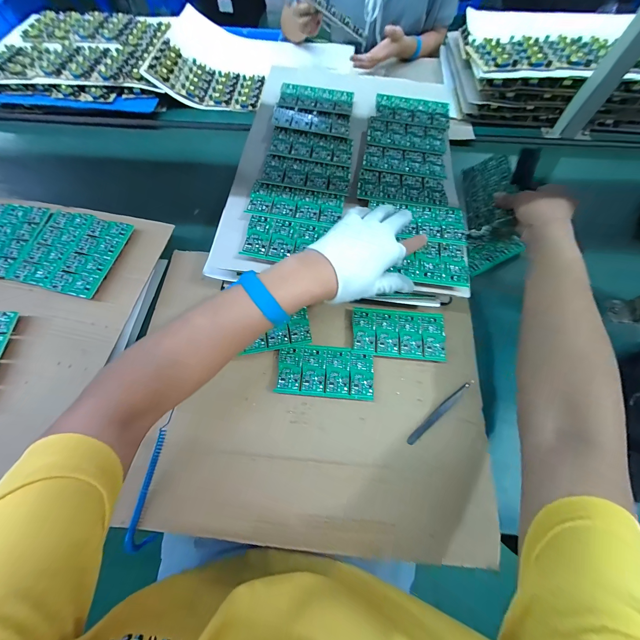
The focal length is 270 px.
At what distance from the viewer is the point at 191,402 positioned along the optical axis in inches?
14.71

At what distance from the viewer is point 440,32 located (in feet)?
2.49

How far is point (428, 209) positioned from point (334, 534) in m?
0.45

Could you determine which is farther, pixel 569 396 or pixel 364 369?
pixel 364 369

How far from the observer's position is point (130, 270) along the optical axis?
0.42m

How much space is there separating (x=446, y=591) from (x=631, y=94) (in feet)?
3.11

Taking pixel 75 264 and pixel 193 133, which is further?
pixel 193 133

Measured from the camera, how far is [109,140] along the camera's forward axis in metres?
0.68

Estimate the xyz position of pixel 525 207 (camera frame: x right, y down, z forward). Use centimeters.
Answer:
(27.8, -15.2, 36.8)

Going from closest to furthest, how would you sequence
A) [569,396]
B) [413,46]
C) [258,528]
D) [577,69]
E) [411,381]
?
[569,396], [258,528], [411,381], [577,69], [413,46]

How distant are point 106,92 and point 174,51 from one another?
0.20 metres

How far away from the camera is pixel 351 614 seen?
0.702ft

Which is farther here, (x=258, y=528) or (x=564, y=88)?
(x=564, y=88)

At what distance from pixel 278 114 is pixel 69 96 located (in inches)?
23.18

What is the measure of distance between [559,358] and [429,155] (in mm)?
370

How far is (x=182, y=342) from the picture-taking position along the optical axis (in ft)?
0.86

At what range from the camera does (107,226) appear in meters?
0.44

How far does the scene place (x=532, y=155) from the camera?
1.394ft

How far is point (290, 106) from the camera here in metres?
0.49

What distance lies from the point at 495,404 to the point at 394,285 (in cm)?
23.4

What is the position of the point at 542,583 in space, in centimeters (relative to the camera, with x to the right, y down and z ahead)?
(16.2, 19.2, 19.8)

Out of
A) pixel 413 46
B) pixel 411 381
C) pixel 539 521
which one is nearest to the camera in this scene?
pixel 539 521

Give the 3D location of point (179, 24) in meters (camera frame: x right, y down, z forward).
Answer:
(-0.383, -0.804, 0.740)
